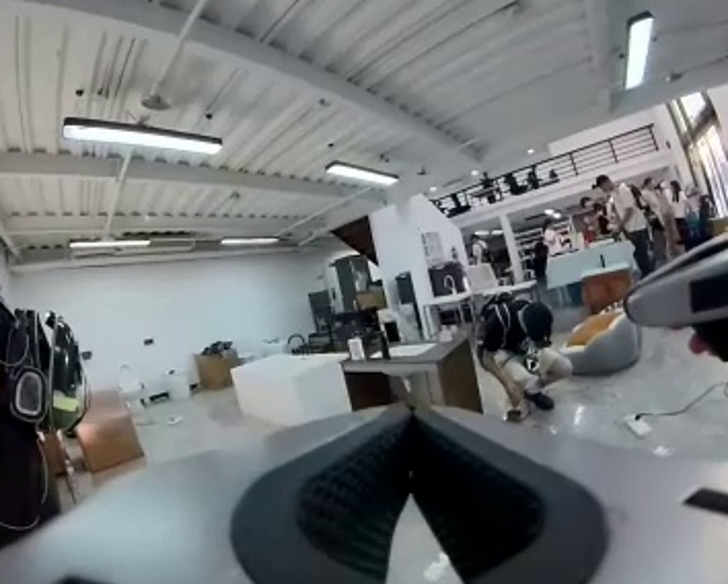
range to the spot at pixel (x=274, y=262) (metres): 6.37
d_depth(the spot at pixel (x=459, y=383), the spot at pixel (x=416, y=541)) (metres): 0.57
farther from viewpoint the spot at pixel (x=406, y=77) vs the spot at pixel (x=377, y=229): spot at pixel (x=377, y=229)
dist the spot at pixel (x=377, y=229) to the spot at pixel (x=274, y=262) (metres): 2.22
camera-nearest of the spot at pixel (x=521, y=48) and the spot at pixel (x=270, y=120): spot at pixel (x=521, y=48)
